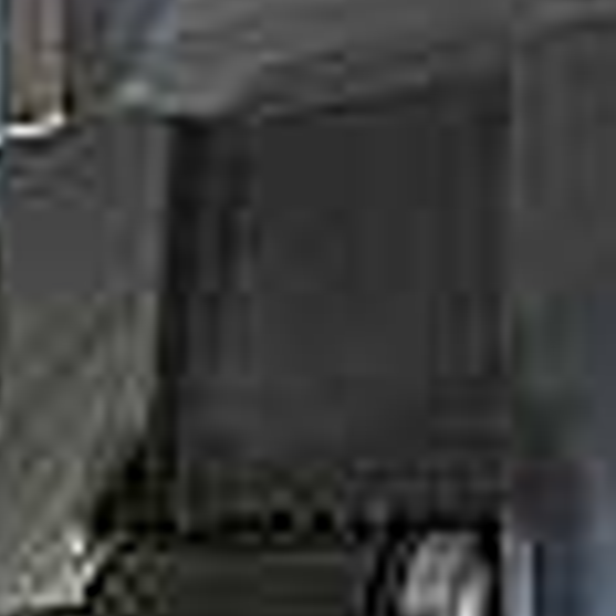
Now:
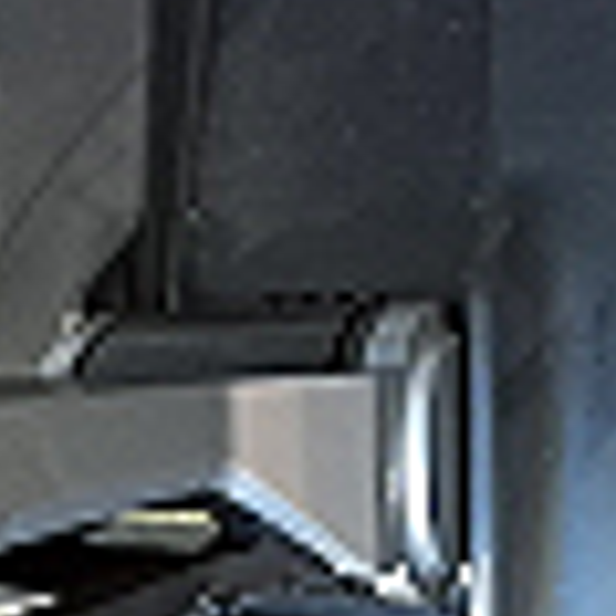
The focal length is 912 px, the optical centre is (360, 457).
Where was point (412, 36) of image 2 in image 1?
[426, 260]
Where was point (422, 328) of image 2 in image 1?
[463, 566]
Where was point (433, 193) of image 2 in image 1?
[450, 411]
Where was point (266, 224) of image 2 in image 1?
[278, 436]
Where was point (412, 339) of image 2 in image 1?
[453, 578]
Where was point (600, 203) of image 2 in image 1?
out of view
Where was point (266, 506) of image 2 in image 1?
out of view
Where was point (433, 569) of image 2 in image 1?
out of view
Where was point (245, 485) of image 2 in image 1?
out of view
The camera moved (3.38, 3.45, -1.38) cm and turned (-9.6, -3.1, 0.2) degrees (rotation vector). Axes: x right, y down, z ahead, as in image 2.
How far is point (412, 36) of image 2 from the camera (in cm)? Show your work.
Match in image 1: (426, 260)
Lens distortion: small
With the camera's turn undone = (426, 260) rotated by (9.6, 3.1, -0.2) degrees = (480, 90)
Parallax in x = 480 - 412 = 68 px
Pixels from centre = 480 - 360 = 120 px
Depth = (focal length × move right - pixels from centre × move ahead) / parallax = (912 × 3.38 - 120 × (-1.38)) / 68 = (3082.56 - (-165.6)) / 68 = 3248.16 / 68 = 47.8 cm
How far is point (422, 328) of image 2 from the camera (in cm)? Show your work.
Match in image 1: (463, 566)
Lens distortion: small
With the camera's turn undone = (463, 566) rotated by (9.6, 3.1, -0.2) degrees = (513, 412)
Parallax in x = 513 - 422 = 91 px
Pixels from centre = 513 - 360 = 153 px
Depth = (focal length × move right - pixels from centre × move ahead) / parallax = (912 × 3.38 - 153 × (-1.38)) / 91 = (3082.56 - (-211.14)) / 91 = 3293.7 / 91 = 36.2 cm
